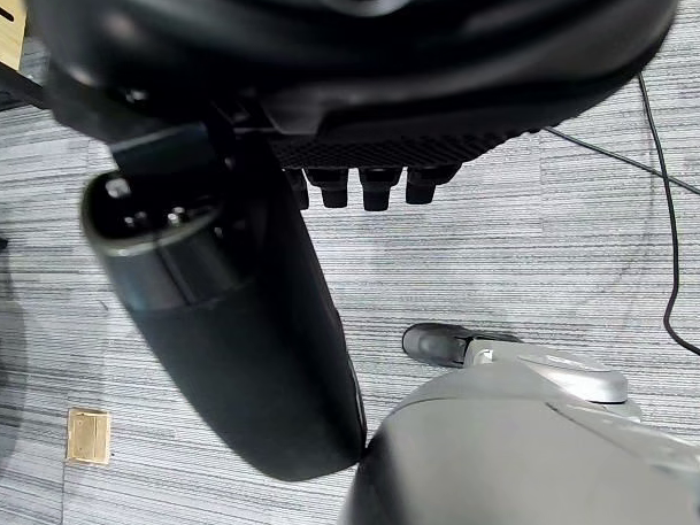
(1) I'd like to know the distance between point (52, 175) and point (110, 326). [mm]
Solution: About 422 mm.
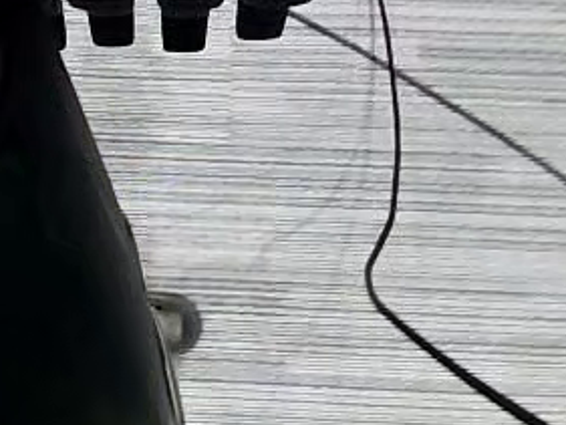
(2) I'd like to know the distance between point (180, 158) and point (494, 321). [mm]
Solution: About 376 mm.
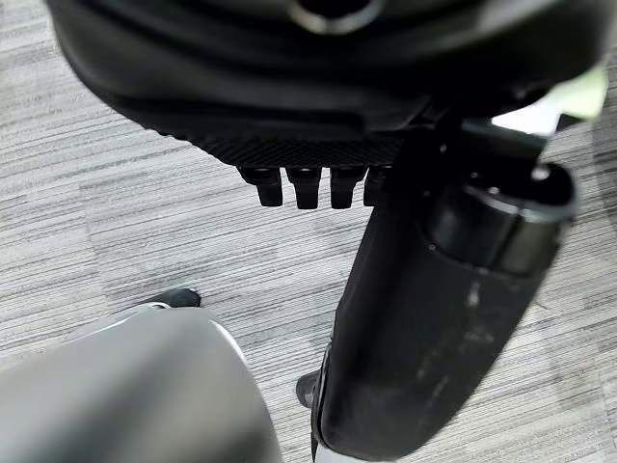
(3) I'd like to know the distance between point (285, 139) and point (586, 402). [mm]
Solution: About 872 mm.
